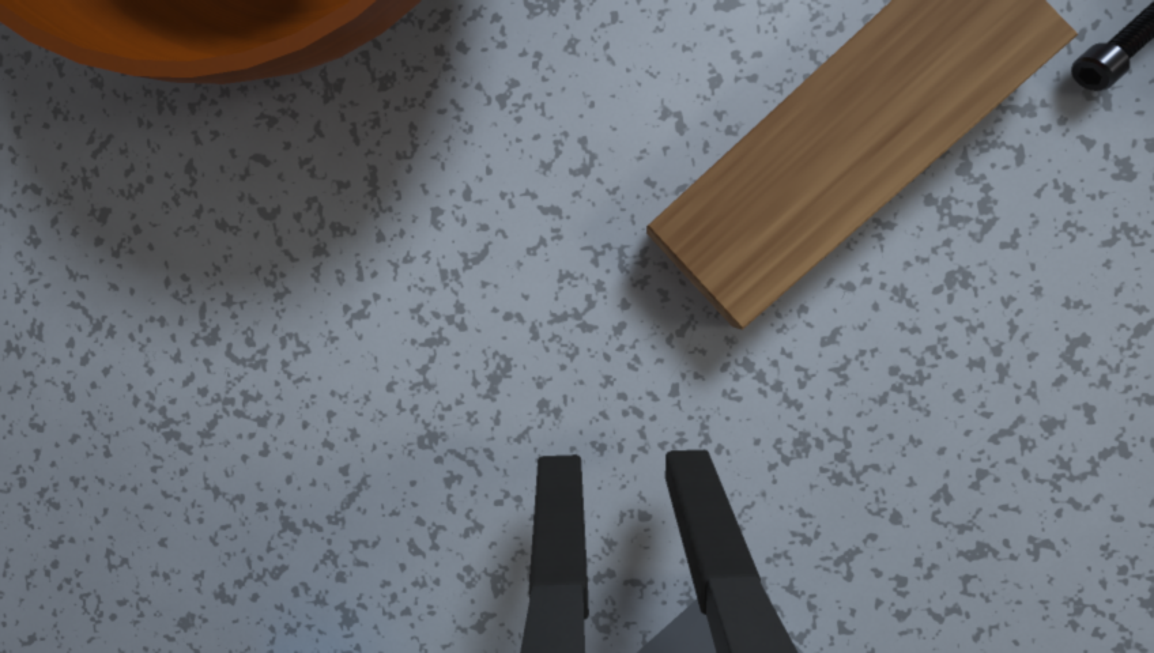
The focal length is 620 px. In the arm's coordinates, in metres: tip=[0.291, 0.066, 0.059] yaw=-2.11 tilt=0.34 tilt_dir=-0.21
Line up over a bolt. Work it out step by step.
Bolt: at (1115, 53)
Where the gripper would land: (625, 445)
Offset right in the picture ≈ 0.107 m
Offset up in the picture ≈ 0.084 m
Picture right, in the arm's axes = (cos(yaw), sin(yaw)) = (cos(-2.11), sin(-2.11)) = (-0.513, -0.858)
Picture up, in the arm's axes = (-sin(yaw), cos(yaw)) = (0.858, -0.513)
Move = offset right * picture right + offset up * picture up = 0.107 * (-0.513, -0.858) + 0.084 * (0.858, -0.513) = (0.017, -0.135) m
New position = tip + move = (0.291, 0.066) + (0.017, -0.135) = (0.308, -0.069) m
Distance to move = sqrt(0.017^2 + (-0.135)^2) = 0.136 m
Lined up before moving (within 0.02 m)? 0.136 >= 0.02, so no
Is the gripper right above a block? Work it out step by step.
Block: at (849, 143)
Where the gripper would land: (625, 445)
Offset right in the picture ≈ 0.051 m
Offset up in the picture ≈ 0.068 m
Picture right, in the arm's axes = (cos(yaw), sin(yaw)) = (cos(-2.11), sin(-2.11)) = (-0.513, -0.858)
Picture up, in the arm's axes = (-sin(yaw), cos(yaw)) = (0.858, -0.513)
Move = offset right * picture right + offset up * picture up = 0.051 * (-0.513, -0.858) + 0.068 * (0.858, -0.513) = (0.032, -0.079) m
New position = tip + move = (0.291, 0.066) + (0.032, -0.079) = (0.323, -0.013) m
Distance to move = sqrt(0.032^2 + (-0.079)^2) = 0.085 m
Lined up (within 0.02 m)? 0.085 >= 0.02, so no
